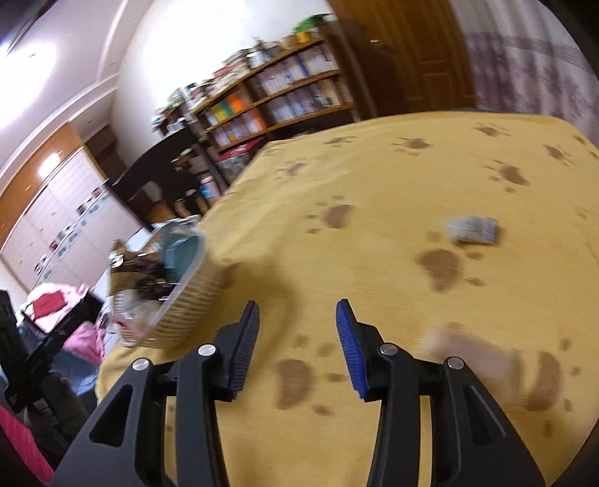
Question: Is the surface at (312,130) nearer to the point the photo was taken from than the surface at (357,118)? (Y/N)
Answer: N

Question: Is the surface at (370,432) nearer to the point the photo was taken from than the surface at (312,77)? (Y/N)
Answer: Y

Question: Is the surface at (156,145) nearer to the point the photo was taken from than the surface at (291,136)? (Y/N)
Answer: Y

